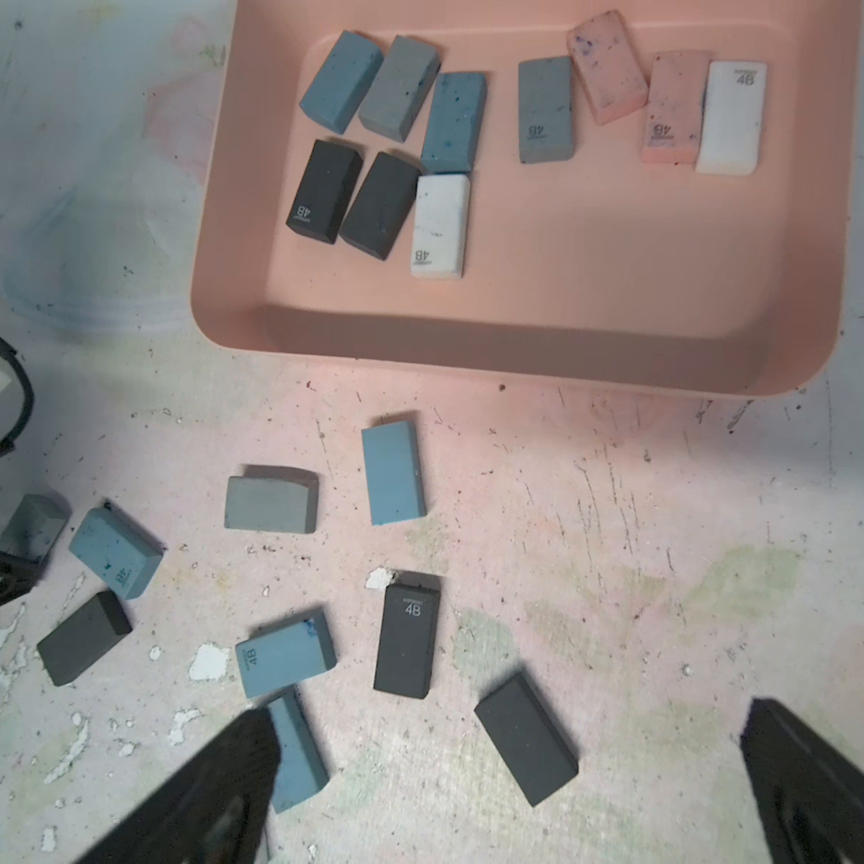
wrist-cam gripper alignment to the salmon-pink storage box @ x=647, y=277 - Right 7.0 cm, then up 5.1 cm
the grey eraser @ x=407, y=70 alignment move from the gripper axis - Left 4.8 cm, then up 13.8 cm
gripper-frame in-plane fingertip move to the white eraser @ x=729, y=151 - Right 10.4 cm, then up 10.1 cm
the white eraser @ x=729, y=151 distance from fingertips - 23.9 cm
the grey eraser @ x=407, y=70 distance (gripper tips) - 28.4 cm
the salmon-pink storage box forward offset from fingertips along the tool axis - 17.7 cm
